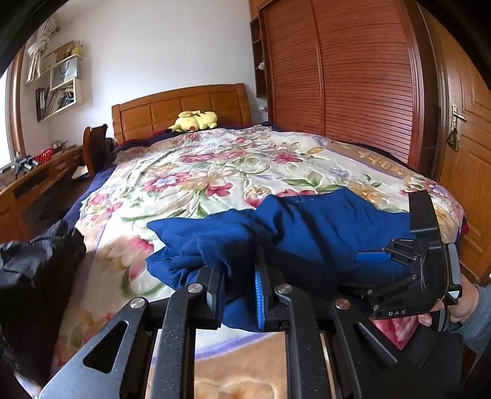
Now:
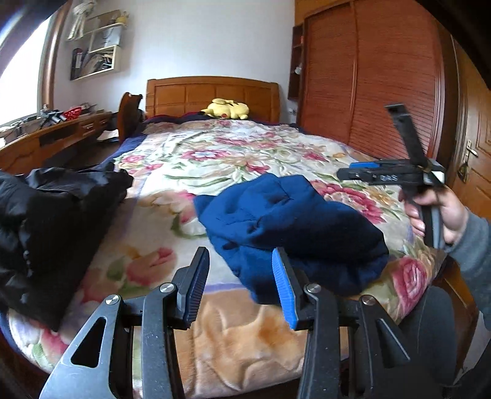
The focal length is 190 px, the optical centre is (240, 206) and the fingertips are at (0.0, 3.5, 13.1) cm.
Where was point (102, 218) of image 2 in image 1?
[57, 288]
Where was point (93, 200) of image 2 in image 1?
[42, 277]
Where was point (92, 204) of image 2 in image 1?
[42, 281]
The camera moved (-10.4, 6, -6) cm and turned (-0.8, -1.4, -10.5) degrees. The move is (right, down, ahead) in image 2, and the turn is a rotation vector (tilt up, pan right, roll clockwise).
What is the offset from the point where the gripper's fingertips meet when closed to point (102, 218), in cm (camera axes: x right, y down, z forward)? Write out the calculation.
In image 1: (57, 288)
Lens distortion: too large to triangulate
Depth by eye ~ 25.7 cm
Right of the camera ~ -23.1 cm
Down from the camera ~ 2.0 cm
From the fingertips = (right, down, depth) - fingertips = (-23.1, 2.0, 25.7) - (0.0, 3.5, 13.1) = (-23.1, -1.5, 12.6) cm
Would closing now pinch that exact spot? no
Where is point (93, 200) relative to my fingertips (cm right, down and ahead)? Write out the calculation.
In image 1: (42, 277)
Lens distortion: too large to triangulate
Depth by eye ~ 22.0 cm
Right of the camera ~ -21.8 cm
Down from the camera ~ -0.8 cm
From the fingertips = (right, down, depth) - fingertips = (-21.8, -0.8, 22.0) - (0.0, 3.5, 13.1) = (-21.8, -4.3, 8.9) cm
Would closing now pinch that exact spot? no
